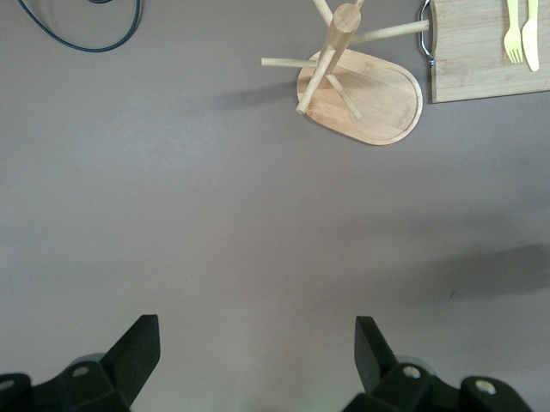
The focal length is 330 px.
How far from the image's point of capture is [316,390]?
679mm

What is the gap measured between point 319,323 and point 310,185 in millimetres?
271

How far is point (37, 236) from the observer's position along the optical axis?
0.636 meters

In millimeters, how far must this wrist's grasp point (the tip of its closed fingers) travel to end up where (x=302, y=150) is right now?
465

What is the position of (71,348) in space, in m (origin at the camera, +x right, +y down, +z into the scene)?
(-0.423, 0.286, 0.678)

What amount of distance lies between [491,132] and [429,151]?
112mm

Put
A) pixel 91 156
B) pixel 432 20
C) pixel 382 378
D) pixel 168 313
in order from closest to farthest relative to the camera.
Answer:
pixel 382 378
pixel 432 20
pixel 91 156
pixel 168 313

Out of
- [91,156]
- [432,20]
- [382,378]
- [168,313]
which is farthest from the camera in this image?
[168,313]

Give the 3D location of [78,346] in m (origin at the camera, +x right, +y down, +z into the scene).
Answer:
(-0.408, 0.280, 0.677)

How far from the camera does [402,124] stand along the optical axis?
22.54 inches

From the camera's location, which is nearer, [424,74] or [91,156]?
[424,74]

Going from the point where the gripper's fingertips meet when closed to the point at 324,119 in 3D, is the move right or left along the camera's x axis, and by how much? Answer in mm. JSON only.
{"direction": "right", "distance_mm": 91}

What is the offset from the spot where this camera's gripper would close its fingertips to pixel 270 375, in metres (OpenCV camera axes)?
(-0.005, 0.276, 0.512)

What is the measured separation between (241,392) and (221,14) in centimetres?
72.2

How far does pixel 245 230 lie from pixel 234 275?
0.093 metres

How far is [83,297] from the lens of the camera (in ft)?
2.153

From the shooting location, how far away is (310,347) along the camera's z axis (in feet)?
2.173

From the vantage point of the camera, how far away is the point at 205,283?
644 millimetres

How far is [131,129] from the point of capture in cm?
59.6

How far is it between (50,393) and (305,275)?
1.808 feet

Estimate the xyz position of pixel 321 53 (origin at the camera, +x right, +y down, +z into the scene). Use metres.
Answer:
(0.050, -0.178, 0.377)

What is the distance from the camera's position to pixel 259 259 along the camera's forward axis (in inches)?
24.89

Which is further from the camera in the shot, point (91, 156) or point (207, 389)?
point (207, 389)

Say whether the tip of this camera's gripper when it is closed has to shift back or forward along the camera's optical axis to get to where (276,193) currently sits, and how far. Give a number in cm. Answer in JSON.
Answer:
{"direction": "forward", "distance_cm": 44.5}

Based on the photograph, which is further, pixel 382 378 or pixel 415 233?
pixel 415 233

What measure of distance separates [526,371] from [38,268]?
98.6cm

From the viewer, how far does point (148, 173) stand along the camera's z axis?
61.0 centimetres
